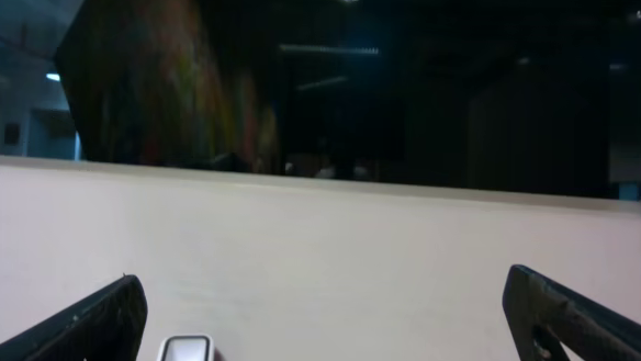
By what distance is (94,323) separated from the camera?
76 millimetres

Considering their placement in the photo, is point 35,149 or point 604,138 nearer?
point 604,138

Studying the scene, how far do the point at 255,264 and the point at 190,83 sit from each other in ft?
1.159

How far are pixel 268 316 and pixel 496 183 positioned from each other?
0.475 meters

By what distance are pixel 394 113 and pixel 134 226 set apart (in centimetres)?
52.2

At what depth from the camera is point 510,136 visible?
0.628 m

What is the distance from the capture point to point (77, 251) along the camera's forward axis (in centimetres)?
66.7

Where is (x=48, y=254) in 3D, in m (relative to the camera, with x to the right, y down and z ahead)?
(-0.518, 0.140, 0.671)

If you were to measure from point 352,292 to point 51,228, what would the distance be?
1.911ft

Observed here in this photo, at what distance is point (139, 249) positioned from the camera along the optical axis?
661 millimetres

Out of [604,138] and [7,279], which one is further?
[7,279]

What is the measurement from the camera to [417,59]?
2.053 feet

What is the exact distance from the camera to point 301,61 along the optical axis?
63.6 cm

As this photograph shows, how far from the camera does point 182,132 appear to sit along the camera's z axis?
2.143ft

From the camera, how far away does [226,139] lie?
649 mm

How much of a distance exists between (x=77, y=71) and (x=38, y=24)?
0.397 feet

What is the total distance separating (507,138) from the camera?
628 millimetres

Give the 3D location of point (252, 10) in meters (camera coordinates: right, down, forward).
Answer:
(-0.122, -0.308, 0.635)

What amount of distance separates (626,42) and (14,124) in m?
1.127

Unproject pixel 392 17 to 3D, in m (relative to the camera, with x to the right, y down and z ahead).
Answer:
(0.127, -0.289, 0.622)
